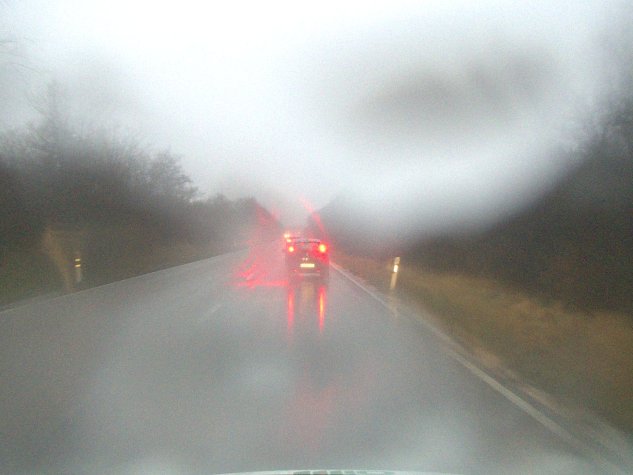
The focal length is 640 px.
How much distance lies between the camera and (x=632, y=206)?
16182 mm

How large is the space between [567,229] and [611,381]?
1259 centimetres

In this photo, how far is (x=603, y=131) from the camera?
14390 millimetres

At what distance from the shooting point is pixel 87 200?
3130 centimetres

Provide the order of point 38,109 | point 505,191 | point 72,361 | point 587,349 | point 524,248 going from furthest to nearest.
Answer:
point 38,109 > point 505,191 > point 524,248 > point 587,349 > point 72,361

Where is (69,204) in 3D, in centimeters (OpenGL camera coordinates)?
(-1073, 135, -2761)

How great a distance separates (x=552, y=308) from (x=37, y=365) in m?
10.4

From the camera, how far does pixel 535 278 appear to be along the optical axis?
20296 mm

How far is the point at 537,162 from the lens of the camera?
1941 cm

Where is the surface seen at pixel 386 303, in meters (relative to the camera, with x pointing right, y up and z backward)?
(2.05, -1.84, -18.84)

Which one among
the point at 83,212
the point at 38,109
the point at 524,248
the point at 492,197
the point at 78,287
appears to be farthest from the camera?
the point at 38,109

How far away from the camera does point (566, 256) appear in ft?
54.5

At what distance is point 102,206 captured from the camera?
32417 mm

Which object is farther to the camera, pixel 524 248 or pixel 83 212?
pixel 83 212

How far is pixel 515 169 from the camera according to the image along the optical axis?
1949 cm

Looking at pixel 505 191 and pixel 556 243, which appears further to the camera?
pixel 505 191

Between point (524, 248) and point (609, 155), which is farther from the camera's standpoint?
point (524, 248)

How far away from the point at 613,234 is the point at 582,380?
28.6 feet

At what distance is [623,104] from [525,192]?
6345 millimetres

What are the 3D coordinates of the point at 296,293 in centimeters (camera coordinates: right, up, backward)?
(-73, -190, -2296)

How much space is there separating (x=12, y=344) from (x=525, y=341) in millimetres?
7188

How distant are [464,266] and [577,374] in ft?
64.9

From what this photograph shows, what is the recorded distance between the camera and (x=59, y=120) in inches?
1162
